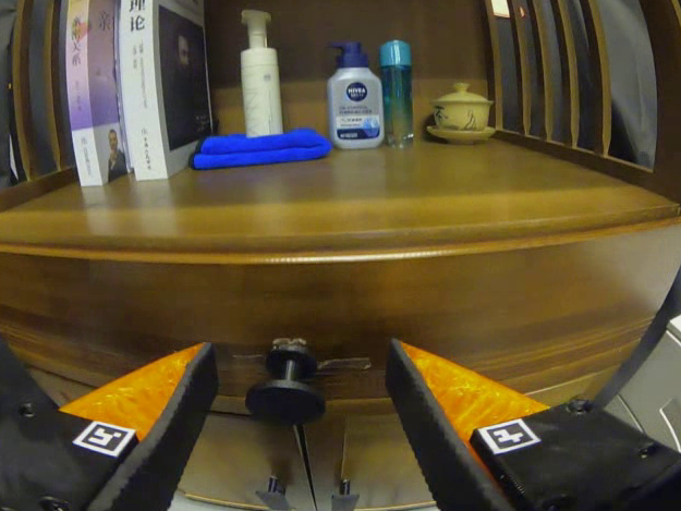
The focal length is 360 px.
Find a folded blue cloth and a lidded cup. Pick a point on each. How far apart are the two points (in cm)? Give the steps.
Folded blue cloth: pixel (262, 148), depth ≈ 33.7 cm
Lidded cup: pixel (461, 112), depth ≈ 38.5 cm
Difference across the image ≈ 23.7 cm
Depth difference = 38.5 − 33.7 = 4.8 cm
Straight-line distance = √(difference across the image² + depth difference²) = √(23.7² + 4.8²) = 24.2 cm
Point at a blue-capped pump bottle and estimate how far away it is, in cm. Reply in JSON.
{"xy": [354, 102], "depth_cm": 36.9}
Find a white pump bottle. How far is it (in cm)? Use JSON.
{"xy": [259, 81], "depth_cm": 37.5}
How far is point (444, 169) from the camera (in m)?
0.275
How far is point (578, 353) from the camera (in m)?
0.157
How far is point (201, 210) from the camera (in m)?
0.207
